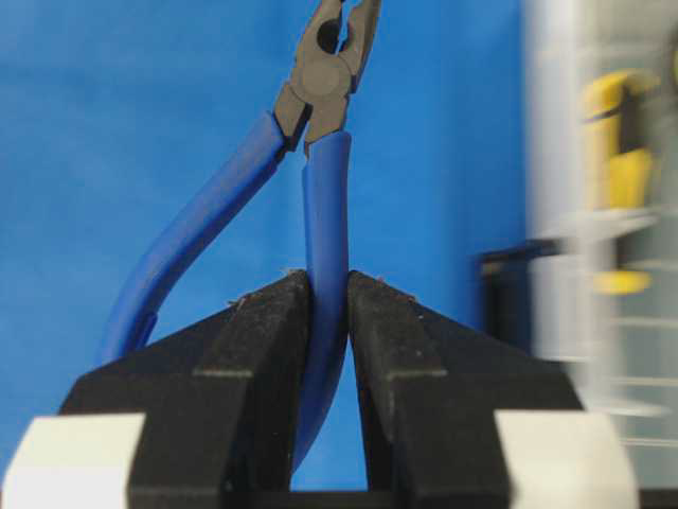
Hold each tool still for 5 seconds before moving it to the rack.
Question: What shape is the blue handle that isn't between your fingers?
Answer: It is long and slender, with a gentle curve.

Question: How much is the distance from pixel (36, 174) to the nipper at pixel (317, 159) in centimeters? Reply in plain English.
Answer: Best guess: 17.0 centimetres.

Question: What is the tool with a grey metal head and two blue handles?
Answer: Pliers

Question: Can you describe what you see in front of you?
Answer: My two dark fingers are closed around part of a hand tool, which is held up in front of a blue background. On the right, out of focus, there is a pale edge with some yellow and black items beyond it.

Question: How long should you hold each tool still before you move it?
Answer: I should hold each tool still for 5 seconds.

